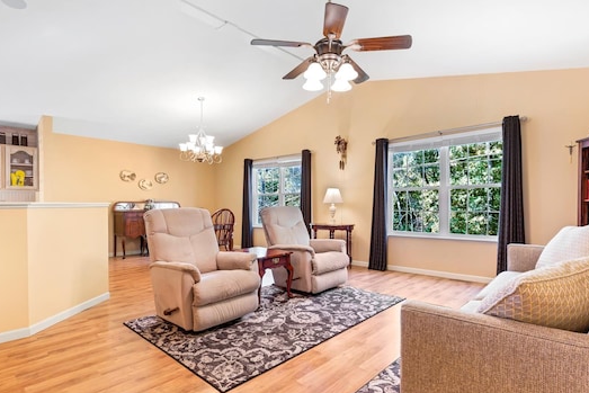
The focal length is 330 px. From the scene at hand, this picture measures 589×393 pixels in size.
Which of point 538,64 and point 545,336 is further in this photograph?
point 538,64

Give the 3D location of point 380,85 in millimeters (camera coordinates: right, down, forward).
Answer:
(1362, -1766, 5266)

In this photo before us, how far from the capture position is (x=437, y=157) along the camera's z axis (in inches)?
193

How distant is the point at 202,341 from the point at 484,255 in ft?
12.3

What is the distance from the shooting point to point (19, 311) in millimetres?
2647

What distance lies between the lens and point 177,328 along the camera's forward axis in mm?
2775

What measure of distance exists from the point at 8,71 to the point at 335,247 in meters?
4.46

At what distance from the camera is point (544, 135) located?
391cm

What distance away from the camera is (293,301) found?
3532 millimetres

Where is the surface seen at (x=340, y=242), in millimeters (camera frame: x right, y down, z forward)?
(590, 590, 4179)

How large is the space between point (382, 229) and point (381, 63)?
2.38 metres

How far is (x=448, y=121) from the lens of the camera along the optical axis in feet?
15.2

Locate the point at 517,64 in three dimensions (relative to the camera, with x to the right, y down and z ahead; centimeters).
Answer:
(259, -153, 384)

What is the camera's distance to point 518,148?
13.1 ft

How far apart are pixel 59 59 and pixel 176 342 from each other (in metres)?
3.58

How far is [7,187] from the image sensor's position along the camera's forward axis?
534cm

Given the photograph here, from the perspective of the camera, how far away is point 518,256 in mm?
2840

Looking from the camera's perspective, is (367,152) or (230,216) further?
(230,216)

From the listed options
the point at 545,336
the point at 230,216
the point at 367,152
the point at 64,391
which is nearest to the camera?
the point at 545,336

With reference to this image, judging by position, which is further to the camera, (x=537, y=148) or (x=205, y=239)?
(x=537, y=148)

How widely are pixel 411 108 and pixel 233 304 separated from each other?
386cm

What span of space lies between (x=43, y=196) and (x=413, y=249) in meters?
6.03

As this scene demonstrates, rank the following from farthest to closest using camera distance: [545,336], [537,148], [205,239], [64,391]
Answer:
[537,148]
[205,239]
[64,391]
[545,336]
